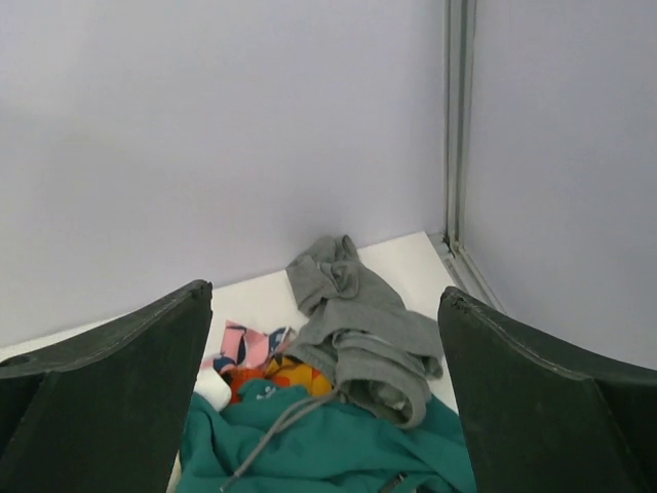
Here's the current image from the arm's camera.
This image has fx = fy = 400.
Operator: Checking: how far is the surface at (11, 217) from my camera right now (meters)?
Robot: 0.596 meters.
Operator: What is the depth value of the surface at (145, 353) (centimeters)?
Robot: 9.6 centimeters.
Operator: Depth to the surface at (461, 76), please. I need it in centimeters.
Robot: 59.8 centimeters.
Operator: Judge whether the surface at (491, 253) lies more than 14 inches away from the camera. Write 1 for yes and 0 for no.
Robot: 1
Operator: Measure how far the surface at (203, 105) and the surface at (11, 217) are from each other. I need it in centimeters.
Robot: 33.9 centimeters.
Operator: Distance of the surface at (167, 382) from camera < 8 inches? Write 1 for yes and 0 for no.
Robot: 1
